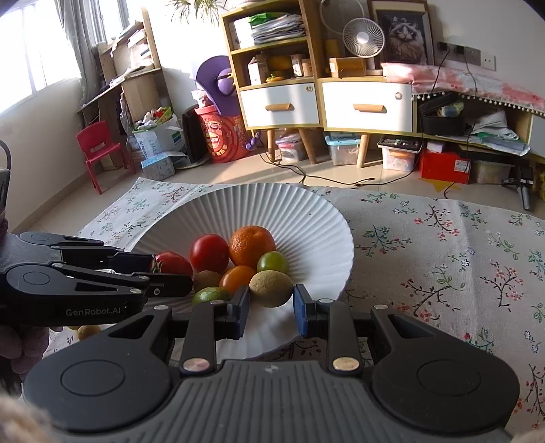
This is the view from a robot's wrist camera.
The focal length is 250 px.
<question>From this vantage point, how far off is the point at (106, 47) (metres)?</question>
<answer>The camera is separated from the point at (106, 47) by 1.427 metres.</answer>
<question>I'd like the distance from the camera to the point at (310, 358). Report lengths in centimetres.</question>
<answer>The camera sees the point at (310, 358) at a depth of 15.6 centimetres.</answer>
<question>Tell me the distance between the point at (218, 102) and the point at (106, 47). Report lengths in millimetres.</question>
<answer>The distance of the point at (218, 102) from the point at (106, 47) is about 1586 millimetres.</answer>
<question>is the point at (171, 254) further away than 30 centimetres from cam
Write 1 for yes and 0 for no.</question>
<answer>0</answer>
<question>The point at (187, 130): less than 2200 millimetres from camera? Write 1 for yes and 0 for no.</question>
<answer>1</answer>
